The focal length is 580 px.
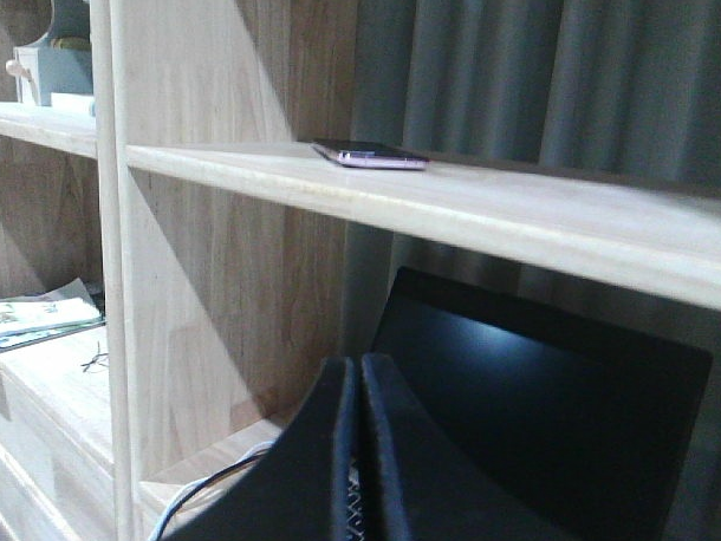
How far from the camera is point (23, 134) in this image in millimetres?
619

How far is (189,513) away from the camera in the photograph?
517mm

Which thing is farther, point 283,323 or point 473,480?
point 283,323

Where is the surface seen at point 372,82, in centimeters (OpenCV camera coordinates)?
(1.6, -23.5, 72.2)

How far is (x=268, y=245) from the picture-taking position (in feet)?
2.128

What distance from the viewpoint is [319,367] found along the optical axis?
773mm

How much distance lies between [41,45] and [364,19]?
467mm

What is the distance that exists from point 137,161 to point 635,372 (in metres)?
0.453

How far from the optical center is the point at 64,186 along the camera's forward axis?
1.055m

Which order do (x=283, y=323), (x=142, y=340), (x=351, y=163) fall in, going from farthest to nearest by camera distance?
(x=283, y=323) → (x=142, y=340) → (x=351, y=163)

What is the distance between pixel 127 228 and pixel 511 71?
17.09 inches

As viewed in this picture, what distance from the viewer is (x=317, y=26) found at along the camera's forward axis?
638 millimetres

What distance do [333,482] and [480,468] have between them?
53.4 cm

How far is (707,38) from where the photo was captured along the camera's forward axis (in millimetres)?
523

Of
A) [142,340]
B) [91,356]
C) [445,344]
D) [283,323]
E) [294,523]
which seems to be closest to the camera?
[294,523]

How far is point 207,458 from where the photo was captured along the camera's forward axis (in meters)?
0.572

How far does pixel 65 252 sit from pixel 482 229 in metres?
1.004

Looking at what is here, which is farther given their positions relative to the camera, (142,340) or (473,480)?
(142,340)

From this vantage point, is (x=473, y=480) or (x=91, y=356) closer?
(x=473, y=480)

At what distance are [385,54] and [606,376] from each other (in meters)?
0.443

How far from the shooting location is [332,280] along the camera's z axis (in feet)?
2.493

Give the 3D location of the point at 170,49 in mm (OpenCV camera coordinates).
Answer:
(-162, -190, 497)

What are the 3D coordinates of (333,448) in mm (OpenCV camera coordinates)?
(-4, 25, 82)
